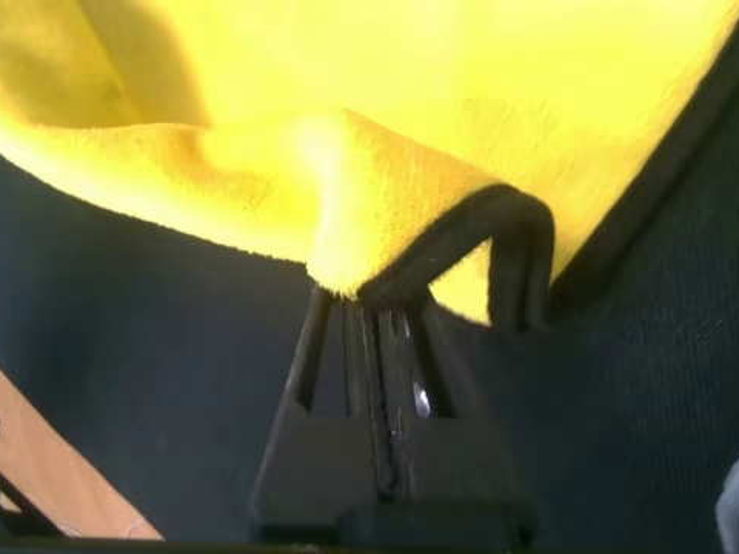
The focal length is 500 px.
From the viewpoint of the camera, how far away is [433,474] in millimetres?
74

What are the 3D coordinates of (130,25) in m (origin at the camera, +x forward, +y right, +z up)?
(0.212, -0.106, 0.111)

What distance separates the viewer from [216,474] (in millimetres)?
266

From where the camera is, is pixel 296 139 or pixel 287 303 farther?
pixel 287 303

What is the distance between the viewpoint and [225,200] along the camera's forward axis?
12.8cm

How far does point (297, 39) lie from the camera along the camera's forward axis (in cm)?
19.1

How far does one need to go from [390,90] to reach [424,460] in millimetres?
140

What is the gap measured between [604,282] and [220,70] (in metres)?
0.169

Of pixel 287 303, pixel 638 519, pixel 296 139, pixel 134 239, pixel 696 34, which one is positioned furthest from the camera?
pixel 134 239

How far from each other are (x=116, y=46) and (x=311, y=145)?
15.5cm

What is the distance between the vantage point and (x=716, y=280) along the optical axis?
157 mm

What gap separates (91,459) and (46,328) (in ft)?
0.307

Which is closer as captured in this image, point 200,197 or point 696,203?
point 200,197

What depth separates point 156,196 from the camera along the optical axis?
0.431 ft

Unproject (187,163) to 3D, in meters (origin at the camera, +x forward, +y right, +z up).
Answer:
(0.131, -0.049, 0.030)

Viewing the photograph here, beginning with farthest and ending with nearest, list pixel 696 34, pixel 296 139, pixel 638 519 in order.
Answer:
pixel 638 519 > pixel 696 34 > pixel 296 139

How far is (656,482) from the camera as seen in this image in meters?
0.172

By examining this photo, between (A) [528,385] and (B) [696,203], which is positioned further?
(A) [528,385]

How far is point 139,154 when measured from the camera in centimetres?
13.3

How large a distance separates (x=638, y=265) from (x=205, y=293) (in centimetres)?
18.9

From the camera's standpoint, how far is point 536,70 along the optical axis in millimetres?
157

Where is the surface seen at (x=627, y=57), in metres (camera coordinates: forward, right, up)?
(0.149, 0.073, 0.062)

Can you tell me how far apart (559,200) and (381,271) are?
0.083 m
